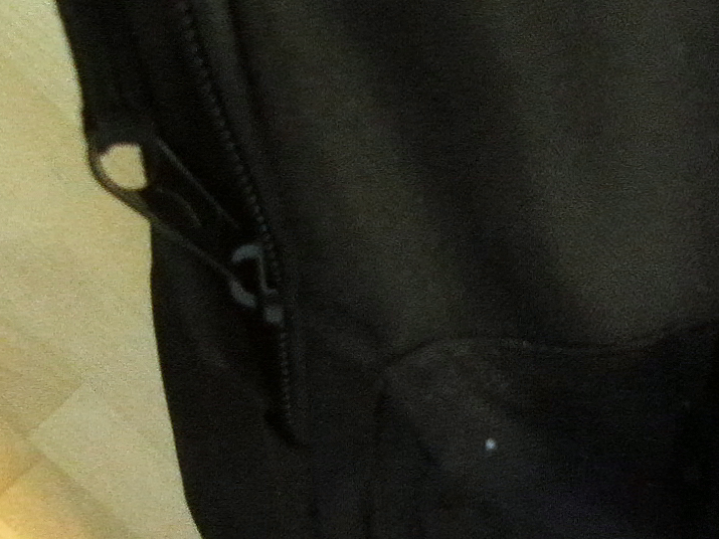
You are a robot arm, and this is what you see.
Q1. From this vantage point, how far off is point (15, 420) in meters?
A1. Roughly 0.330 m.

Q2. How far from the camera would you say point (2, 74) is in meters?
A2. Roughly 0.300 m.

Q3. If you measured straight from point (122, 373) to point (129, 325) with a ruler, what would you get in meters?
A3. Roughly 0.016 m.

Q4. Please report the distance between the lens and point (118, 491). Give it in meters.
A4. Roughly 0.335 m.

